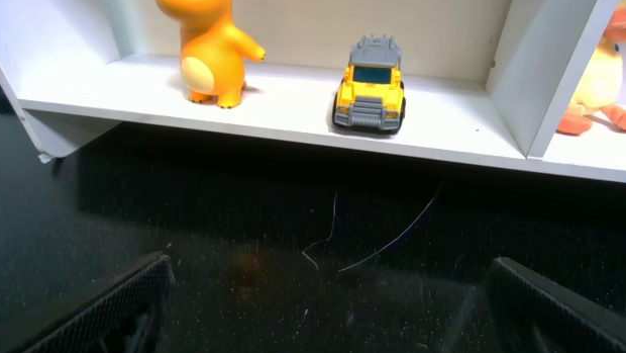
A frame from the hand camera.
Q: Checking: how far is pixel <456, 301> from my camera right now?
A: 262 millimetres.
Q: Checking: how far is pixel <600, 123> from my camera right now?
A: 318 millimetres.
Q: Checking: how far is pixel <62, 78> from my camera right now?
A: 406 millimetres.
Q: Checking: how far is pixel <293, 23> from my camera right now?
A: 436 millimetres.
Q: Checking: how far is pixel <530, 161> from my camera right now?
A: 265 millimetres.
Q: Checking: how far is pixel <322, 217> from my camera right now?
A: 343 millimetres.
